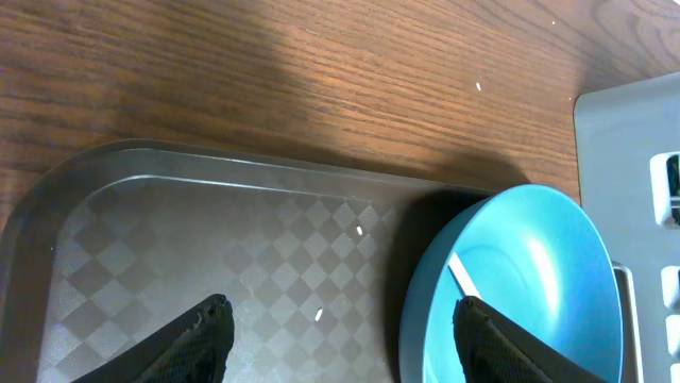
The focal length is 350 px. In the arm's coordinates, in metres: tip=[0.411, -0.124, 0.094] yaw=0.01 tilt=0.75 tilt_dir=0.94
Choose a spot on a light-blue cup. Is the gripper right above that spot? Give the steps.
Light-blue cup: pixel (525, 240)
Spot straight below the gripper: (246, 275)
Offset right in the image: about 0.215 m
Offset up in the image: about 0.019 m
Image right, in the arm's axes = (cos(yaw), sin(yaw)) = (cos(0.01), sin(0.01)) = (1.000, 0.010)
Image up, in the arm's axes = (-sin(yaw), cos(yaw)) = (-0.010, 1.000)
Move = offset right * image right + offset up * image up = 0.215 * (1.000, 0.010) + 0.019 * (-0.010, 1.000) = (0.215, 0.021) m
Target = tip + move = (0.411, -0.124) + (0.215, 0.021) = (0.626, -0.103) m
Distance to move = sqrt(0.215^2 + 0.021^2) = 0.216 m
Lined up (within 0.02 m)? 0.216 >= 0.02, so no
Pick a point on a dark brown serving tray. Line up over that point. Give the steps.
Dark brown serving tray: pixel (159, 223)
Spot straight below the gripper: (246, 275)
Offset right in the image: about -0.043 m
Offset up in the image: about 0.025 m
Image right, in the arm's axes = (cos(yaw), sin(yaw)) = (cos(0.01), sin(0.01)) = (1.000, 0.010)
Image up, in the arm's axes = (-sin(yaw), cos(yaw)) = (-0.010, 1.000)
Move = offset right * image right + offset up * image up = -0.043 * (1.000, 0.010) + 0.025 * (-0.010, 1.000) = (-0.043, 0.025) m
Target = tip + move = (0.411, -0.124) + (-0.043, 0.025) = (0.368, -0.099) m
Distance to move = sqrt((-0.043)^2 + 0.025^2) = 0.050 m
Lined up to begin with (within 0.02 m)? 0.050 >= 0.02, so no
